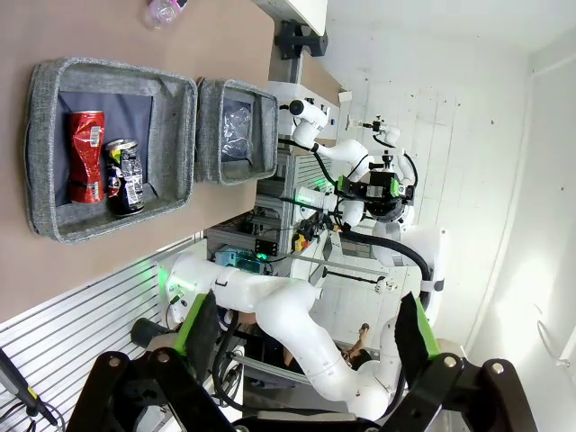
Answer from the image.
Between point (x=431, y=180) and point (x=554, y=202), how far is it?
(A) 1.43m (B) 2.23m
A
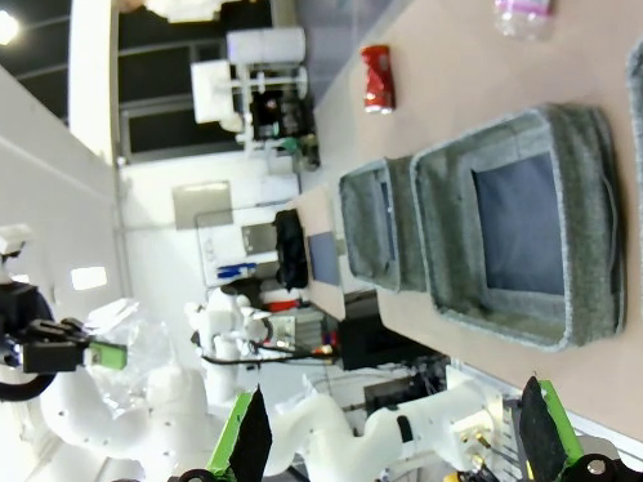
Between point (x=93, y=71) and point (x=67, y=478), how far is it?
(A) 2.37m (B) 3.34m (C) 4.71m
C
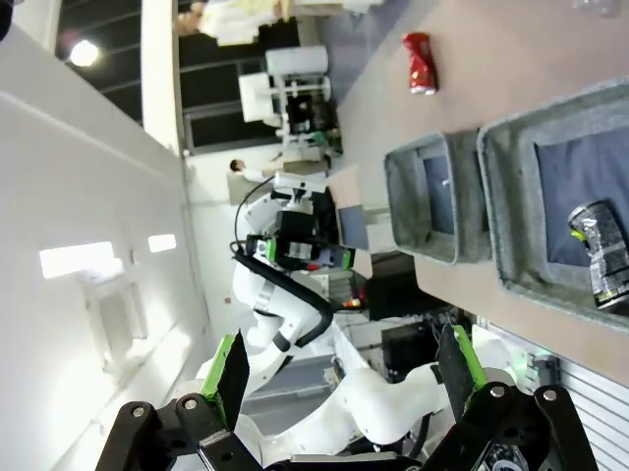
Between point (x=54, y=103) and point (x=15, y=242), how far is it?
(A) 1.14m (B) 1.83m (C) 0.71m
A
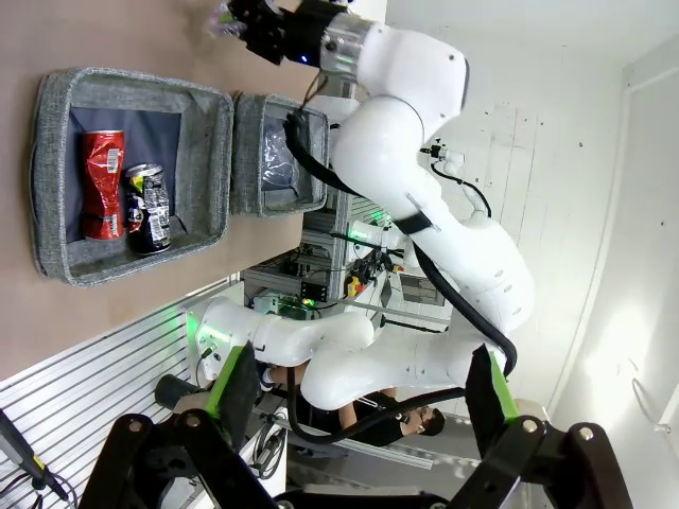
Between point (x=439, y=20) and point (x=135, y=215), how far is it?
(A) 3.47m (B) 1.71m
A
